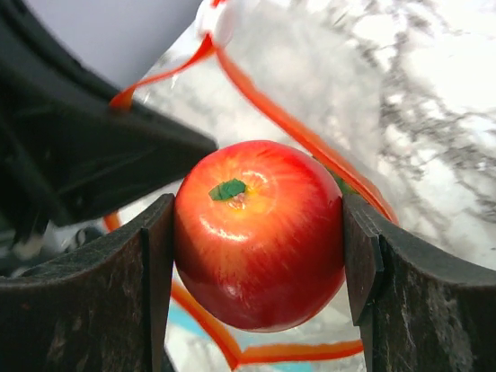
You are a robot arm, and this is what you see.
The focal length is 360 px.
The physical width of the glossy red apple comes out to 6.1 cm.
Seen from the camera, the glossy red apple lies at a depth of 12.1 cm.
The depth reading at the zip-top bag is 45.0 cm.
